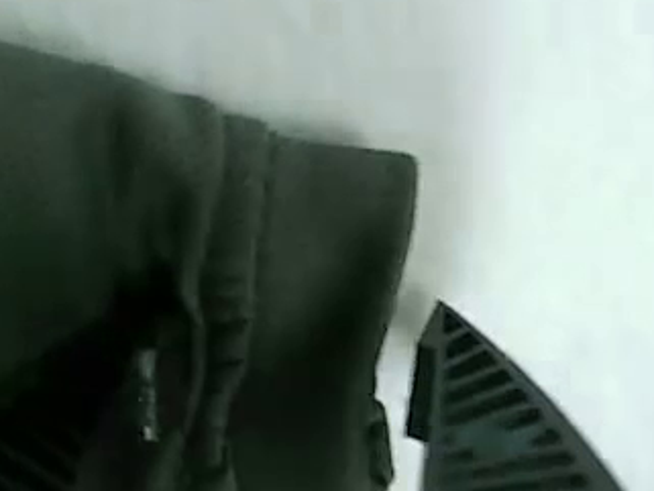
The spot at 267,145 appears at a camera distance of 10.9 centimetres.
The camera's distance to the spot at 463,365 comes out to 11.2 centimetres.
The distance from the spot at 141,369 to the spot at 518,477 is 4.8 centimetres.
